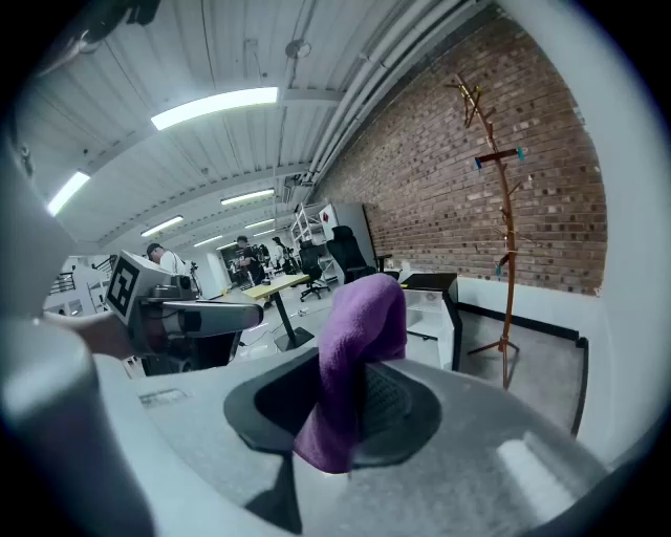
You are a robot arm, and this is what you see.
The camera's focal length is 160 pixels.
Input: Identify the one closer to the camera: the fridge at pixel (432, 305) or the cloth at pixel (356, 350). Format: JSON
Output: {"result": "cloth"}
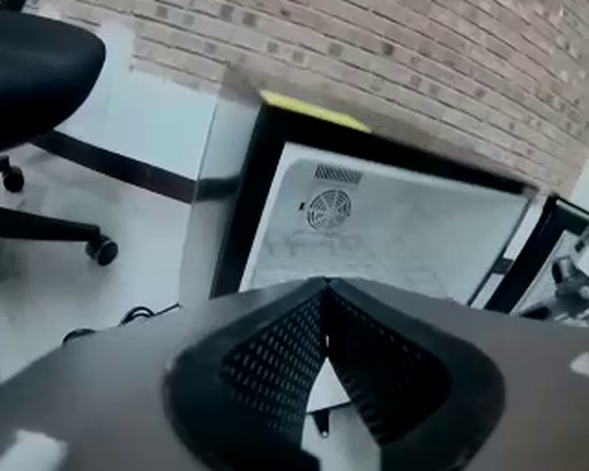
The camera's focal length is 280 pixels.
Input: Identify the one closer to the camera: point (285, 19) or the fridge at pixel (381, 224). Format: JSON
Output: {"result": "fridge at pixel (381, 224)"}
